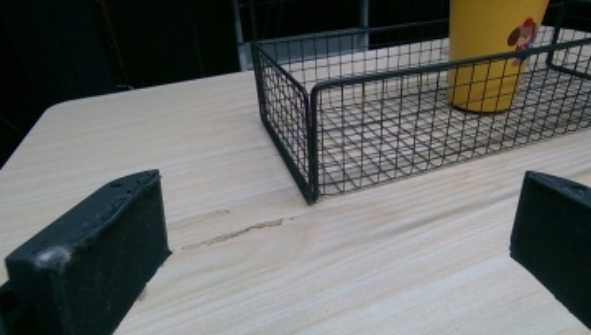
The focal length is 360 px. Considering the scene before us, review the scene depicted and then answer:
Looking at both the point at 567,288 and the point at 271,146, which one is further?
the point at 271,146

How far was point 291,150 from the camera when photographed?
11.38 inches

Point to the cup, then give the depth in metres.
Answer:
[498,38], 0.279 metres

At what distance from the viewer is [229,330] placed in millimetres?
157

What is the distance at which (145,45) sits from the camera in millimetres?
1366

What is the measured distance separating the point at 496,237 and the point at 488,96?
6.50 inches

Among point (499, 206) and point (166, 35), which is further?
point (166, 35)

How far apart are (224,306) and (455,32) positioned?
28.4cm

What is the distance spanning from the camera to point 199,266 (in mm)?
191

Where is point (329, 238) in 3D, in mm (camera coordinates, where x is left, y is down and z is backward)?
(-19, 40, -200)

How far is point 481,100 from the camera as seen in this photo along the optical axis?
0.942ft

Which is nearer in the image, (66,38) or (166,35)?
(66,38)

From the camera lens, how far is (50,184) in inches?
10.90

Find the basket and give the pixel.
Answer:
(417, 115)

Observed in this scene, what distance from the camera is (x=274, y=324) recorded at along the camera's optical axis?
0.515 feet

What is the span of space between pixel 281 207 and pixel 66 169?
0.19m

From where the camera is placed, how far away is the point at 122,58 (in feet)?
4.49

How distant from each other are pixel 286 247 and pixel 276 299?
0.115ft

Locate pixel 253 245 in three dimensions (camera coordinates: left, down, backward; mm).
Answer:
(23, 44, -201)
